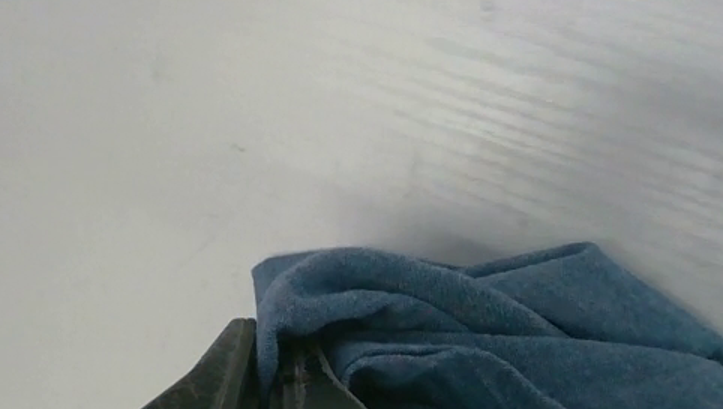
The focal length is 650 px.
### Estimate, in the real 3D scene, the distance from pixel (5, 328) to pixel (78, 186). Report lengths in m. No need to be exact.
0.07

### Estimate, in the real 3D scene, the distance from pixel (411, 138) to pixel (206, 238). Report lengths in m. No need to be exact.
0.08

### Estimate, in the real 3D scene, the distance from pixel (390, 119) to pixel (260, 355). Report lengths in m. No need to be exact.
0.10

